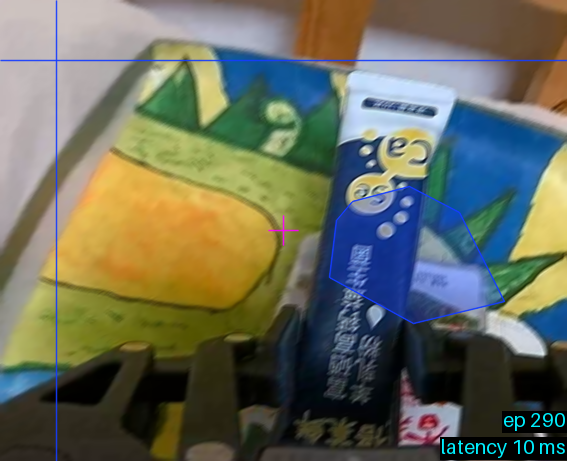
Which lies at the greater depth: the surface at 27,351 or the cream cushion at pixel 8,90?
the cream cushion at pixel 8,90
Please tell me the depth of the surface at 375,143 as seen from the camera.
152 millimetres
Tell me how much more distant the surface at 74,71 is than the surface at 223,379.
168 millimetres
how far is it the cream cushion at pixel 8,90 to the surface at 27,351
146 millimetres
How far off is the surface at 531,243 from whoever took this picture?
245 millimetres
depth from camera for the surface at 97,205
247 millimetres
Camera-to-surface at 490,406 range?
68 millimetres
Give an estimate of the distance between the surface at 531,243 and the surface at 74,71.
285 millimetres
